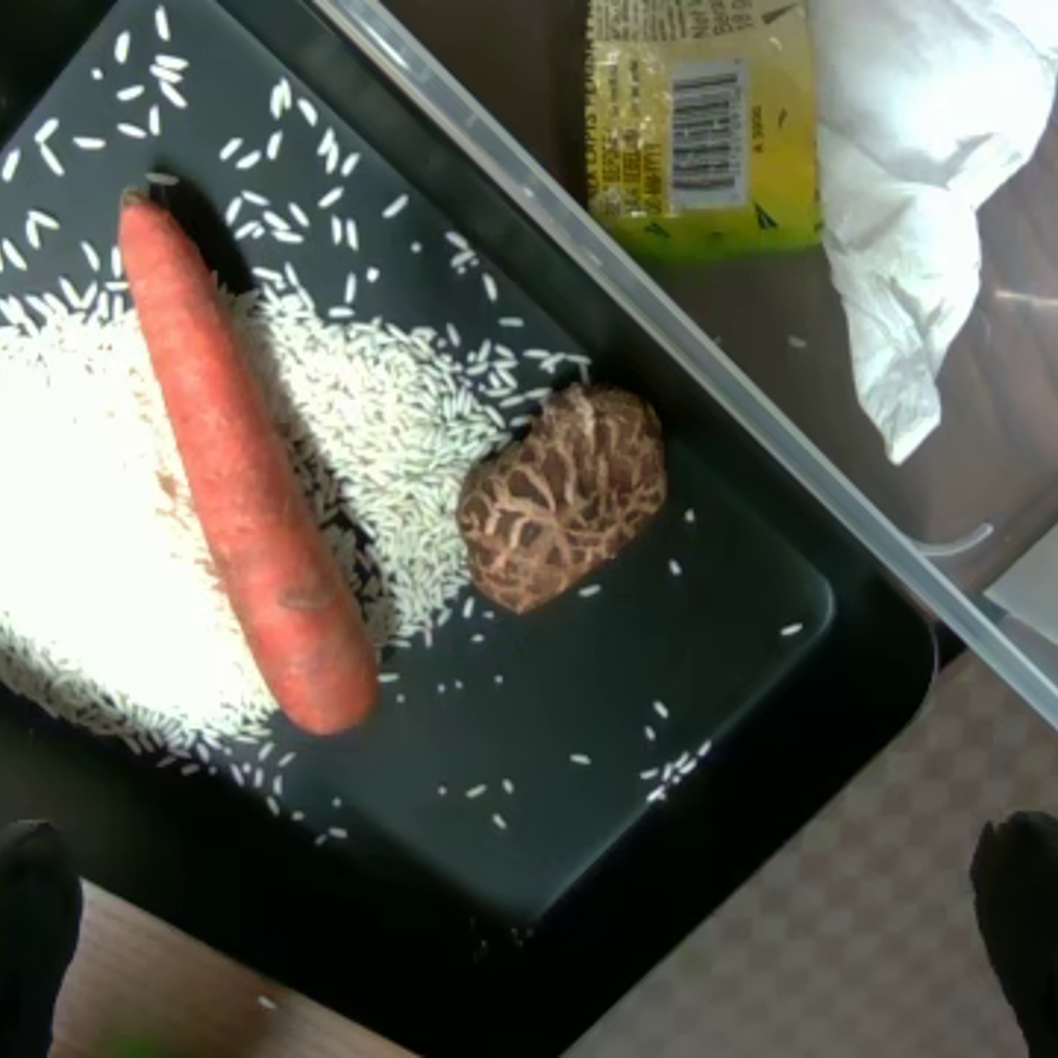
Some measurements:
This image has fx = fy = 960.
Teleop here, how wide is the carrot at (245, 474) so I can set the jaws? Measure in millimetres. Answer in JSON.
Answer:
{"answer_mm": 25}
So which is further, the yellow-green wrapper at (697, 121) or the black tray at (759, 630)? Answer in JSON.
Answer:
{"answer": "black tray"}
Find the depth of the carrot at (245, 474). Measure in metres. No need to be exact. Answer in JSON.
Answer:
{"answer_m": 0.22}
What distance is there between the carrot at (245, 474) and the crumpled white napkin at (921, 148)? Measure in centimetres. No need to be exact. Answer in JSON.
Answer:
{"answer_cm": 18}
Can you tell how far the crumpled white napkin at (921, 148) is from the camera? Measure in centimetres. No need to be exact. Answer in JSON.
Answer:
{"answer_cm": 23}
